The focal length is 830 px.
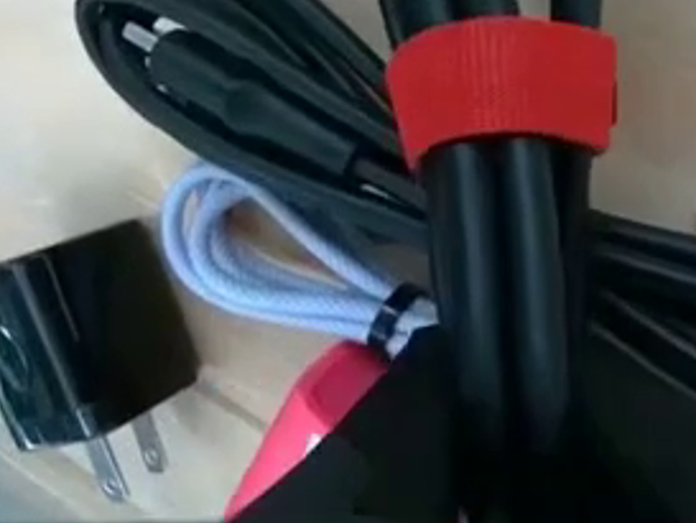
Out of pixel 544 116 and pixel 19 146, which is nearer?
pixel 544 116

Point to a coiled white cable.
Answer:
[263, 256]

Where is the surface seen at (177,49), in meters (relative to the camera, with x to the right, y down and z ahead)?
(-0.027, -0.034, 0.135)

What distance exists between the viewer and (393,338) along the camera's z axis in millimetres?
136

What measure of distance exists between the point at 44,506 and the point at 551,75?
0.209 metres

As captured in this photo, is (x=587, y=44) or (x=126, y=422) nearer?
(x=587, y=44)

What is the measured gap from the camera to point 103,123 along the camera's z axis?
18.4 centimetres

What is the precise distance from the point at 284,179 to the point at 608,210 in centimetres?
5.2

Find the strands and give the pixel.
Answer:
(511, 312)

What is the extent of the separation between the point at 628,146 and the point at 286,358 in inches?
3.35

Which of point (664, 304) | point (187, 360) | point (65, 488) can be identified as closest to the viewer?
point (664, 304)

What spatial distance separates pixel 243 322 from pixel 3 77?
0.081m

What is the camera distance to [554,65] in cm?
8.5

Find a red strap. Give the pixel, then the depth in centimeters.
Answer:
(500,85), 8.5 centimeters

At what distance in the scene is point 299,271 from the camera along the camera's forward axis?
16.2cm

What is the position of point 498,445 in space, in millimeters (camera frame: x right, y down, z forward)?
(16, 19, 87)

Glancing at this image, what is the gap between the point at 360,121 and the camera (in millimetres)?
124

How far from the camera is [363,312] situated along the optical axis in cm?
14.1

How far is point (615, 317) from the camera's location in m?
0.114

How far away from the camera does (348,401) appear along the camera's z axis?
0.135 meters
